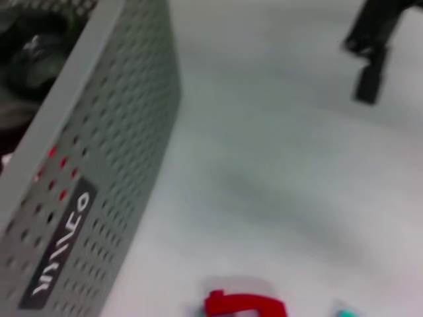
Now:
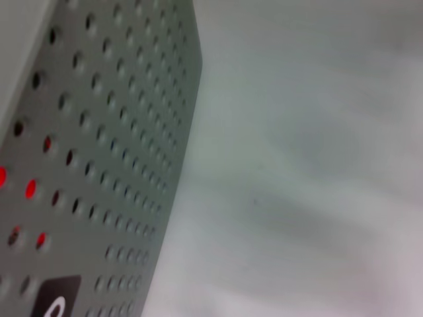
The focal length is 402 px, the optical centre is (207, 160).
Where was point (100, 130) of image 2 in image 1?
[120, 102]
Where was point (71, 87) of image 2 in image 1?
[113, 71]
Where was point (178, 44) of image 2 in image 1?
[167, 72]
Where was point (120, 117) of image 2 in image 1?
[130, 102]
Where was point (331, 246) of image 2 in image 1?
[261, 221]
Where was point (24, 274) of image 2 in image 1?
[78, 160]
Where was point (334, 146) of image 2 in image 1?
[268, 155]
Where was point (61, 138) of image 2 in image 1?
[104, 95]
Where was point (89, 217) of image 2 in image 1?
[107, 152]
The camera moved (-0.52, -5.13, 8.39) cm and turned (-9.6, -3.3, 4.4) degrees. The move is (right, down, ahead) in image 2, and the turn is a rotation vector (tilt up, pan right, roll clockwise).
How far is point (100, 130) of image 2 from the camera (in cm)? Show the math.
Same point in image 1: (120, 102)
Lens distortion: small
Without the rotation = (120, 102) rotated by (9.6, 3.3, -4.4) degrees = (134, 38)
Shift in y = 38 - 130 = -92 px
Pixels from centre = 38 - 160 = -122 px
Depth = (focal length * move down - pixels from centre * move ahead) / shift = (402 * (-5.13) - (-122) * 8.39) / (-92) = (-2062.26 - (-1023.58)) / (-92) = -1038.68 / (-92) = 11.3 cm
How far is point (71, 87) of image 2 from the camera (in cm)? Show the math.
Same point in image 1: (113, 71)
Lens distortion: small
Without the rotation = (113, 71) rotated by (9.6, 3.3, -4.4) degrees = (124, 6)
Shift in y = 6 - 87 = -81 px
Pixels from centre = 6 - 160 = -154 px
Depth = (focal length * move down - pixels from centre * move ahead) / shift = (402 * (-5.13) - (-154) * 8.39) / (-81) = (-2062.26 - (-1292.06)) / (-81) = -770.2 / (-81) = 9.5 cm
